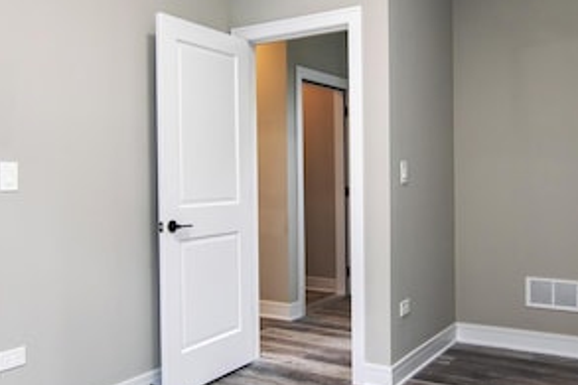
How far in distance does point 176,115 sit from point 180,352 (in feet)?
4.30

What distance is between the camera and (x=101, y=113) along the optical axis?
9.75 feet

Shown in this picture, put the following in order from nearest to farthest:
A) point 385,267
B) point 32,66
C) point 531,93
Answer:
point 32,66 < point 385,267 < point 531,93

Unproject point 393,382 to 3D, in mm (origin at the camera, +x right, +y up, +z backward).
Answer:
(610, -1086, -3154)

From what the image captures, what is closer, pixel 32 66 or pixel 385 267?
pixel 32 66

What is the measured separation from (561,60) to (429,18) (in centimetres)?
93

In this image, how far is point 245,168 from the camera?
3.63 meters

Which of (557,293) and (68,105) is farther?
(557,293)

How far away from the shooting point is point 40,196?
2702mm

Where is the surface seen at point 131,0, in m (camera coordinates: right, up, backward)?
(-0.83, 1.03, -3.12)

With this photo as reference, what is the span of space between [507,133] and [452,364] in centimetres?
163

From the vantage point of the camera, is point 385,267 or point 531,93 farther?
point 531,93

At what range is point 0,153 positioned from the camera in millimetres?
2561

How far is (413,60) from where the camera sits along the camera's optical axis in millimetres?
3417

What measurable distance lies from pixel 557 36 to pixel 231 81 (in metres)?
2.18

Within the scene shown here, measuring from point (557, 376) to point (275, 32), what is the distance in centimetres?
273

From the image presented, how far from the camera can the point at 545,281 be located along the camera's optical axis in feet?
12.1

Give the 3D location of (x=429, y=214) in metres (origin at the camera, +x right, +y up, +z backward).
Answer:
(0.94, -0.14, -3.64)

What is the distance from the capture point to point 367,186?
10.5ft

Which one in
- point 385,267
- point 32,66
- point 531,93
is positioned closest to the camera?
point 32,66

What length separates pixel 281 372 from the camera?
3.54 meters

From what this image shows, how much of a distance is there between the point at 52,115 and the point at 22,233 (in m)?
0.56

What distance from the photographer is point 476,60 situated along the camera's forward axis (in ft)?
12.9
